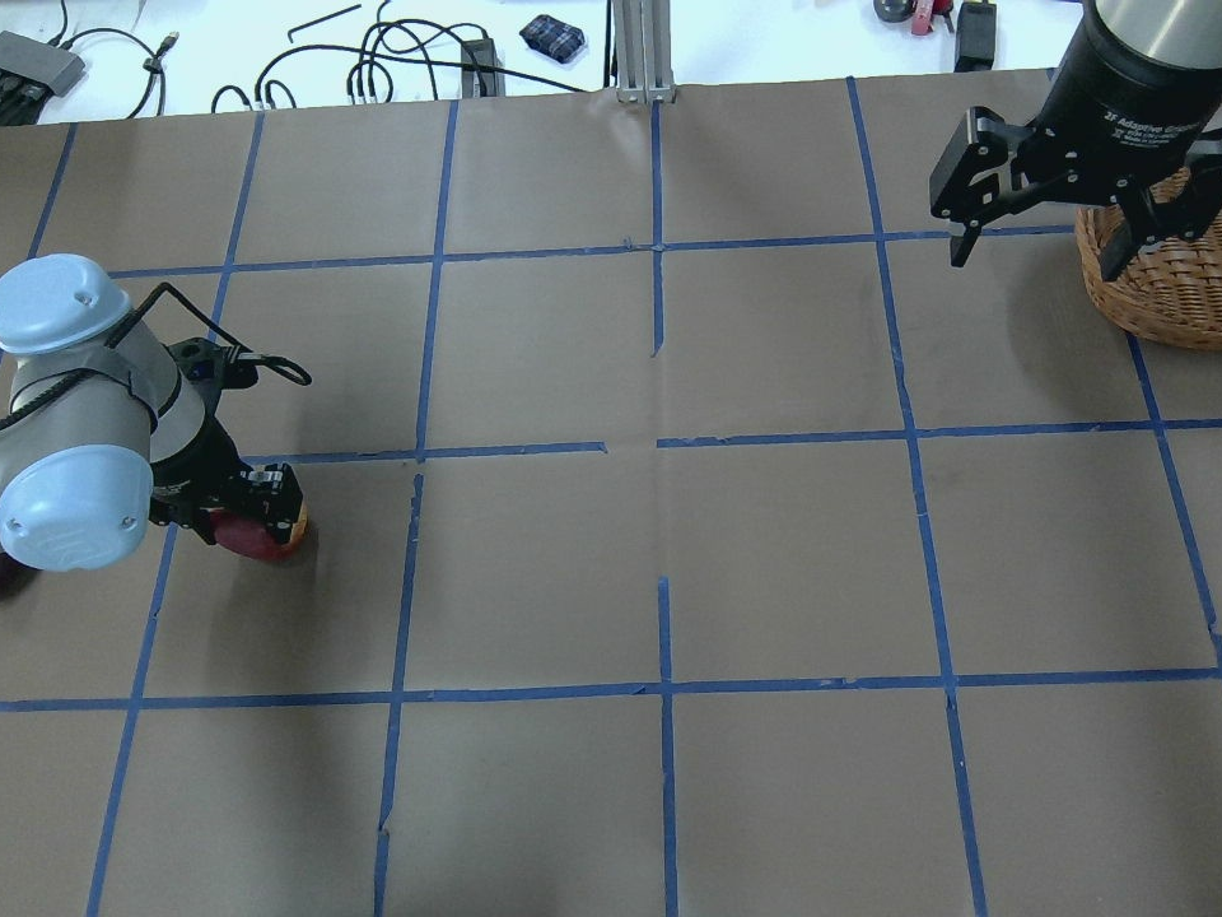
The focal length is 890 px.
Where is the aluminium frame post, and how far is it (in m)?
(644, 51), 0.999 m
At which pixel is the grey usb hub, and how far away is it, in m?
(9, 82), 1.227 m
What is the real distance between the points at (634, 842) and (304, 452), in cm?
49.6
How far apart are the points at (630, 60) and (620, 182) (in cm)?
13.5
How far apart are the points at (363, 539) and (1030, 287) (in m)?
0.73
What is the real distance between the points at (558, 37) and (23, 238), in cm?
70.6
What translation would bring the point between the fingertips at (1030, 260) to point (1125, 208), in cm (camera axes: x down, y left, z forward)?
-1.2, -2.0, -7.2
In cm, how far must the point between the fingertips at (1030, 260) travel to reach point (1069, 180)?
9.2
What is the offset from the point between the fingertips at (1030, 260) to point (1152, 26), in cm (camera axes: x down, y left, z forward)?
-5.9, 2.7, -18.0
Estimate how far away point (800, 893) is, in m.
0.71
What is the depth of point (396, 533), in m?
0.86
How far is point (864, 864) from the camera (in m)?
0.72
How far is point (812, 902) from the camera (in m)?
0.71
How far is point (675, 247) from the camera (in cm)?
98.3
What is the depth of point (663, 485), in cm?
86.5
